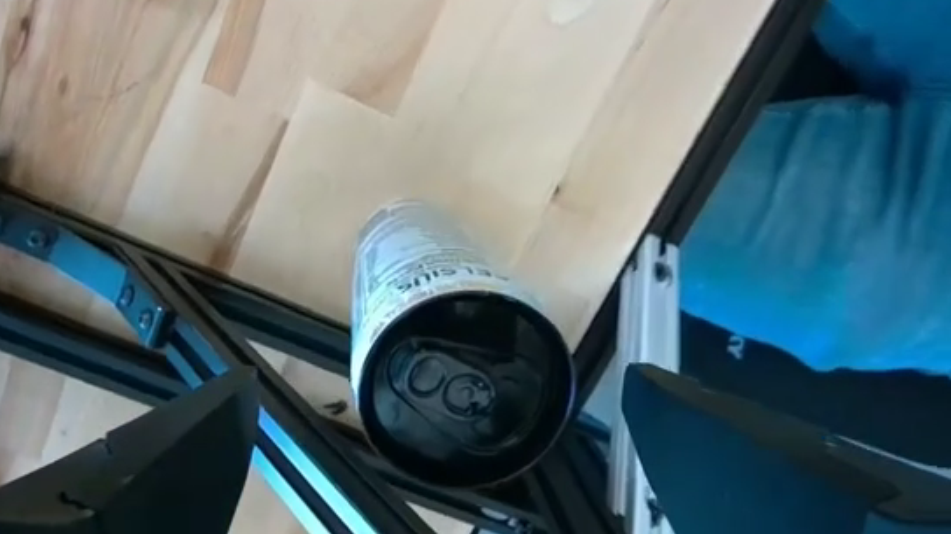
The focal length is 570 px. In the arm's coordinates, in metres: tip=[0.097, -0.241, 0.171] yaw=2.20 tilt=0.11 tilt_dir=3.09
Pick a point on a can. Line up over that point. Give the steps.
Can: at (463, 366)
Going straight down, the gripper lands at: (427, 338)
Offset right in the image ≈ 0.008 m
Offset up in the image ≈ -0.007 m
Image right, in the arm's axes = (cos(yaw), sin(yaw)) = (cos(2.20), sin(2.20)) = (-0.589, 0.808)
Image up, in the arm's axes = (-sin(yaw), cos(yaw)) = (-0.808, -0.589)
Move = offset right × image right + offset up × image up = 0.008 × (-0.589, 0.808) + (-0.007) × (-0.808, -0.589) = (0.001, 0.011) m
Target = tip + move = (0.097, -0.241) + (0.001, 0.011) = (0.098, -0.230) m
Length of the move = √(0.001² + 0.011²) = 0.011 m
Already lined up (within 0.02 m)? 0.011 < 0.02, so yes
